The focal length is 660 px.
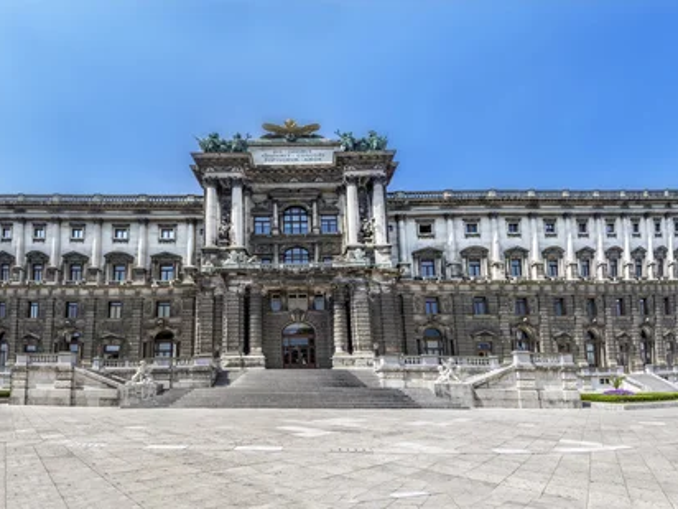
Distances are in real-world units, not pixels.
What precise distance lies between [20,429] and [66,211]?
4856cm

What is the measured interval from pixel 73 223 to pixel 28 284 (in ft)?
24.6

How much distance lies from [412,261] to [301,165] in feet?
49.1

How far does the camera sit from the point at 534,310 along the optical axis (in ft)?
216

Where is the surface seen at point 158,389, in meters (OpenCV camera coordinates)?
(-11.21, 8.39, 40.44)

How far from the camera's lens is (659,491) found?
480 inches

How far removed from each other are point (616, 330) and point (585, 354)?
393 cm

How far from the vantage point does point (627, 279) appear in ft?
221

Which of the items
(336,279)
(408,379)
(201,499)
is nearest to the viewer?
(201,499)

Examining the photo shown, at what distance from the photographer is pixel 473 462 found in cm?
1497

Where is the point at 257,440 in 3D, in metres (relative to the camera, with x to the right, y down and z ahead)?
(-2.28, 5.20, 18.38)

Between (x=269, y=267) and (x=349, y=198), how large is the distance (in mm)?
9940

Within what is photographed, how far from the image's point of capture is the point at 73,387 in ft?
122

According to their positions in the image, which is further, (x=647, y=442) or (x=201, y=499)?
(x=647, y=442)

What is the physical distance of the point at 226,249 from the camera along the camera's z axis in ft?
188

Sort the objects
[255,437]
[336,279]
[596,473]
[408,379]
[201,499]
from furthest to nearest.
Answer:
[336,279] → [408,379] → [255,437] → [596,473] → [201,499]

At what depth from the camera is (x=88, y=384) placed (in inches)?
1483

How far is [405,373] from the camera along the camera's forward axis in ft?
152

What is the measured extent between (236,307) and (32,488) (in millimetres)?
43595

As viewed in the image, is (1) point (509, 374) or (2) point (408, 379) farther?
(2) point (408, 379)

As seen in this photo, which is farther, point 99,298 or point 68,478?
point 99,298

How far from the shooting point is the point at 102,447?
16.6m

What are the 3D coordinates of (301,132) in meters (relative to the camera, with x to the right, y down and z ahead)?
(-3.55, -11.56, 62.76)
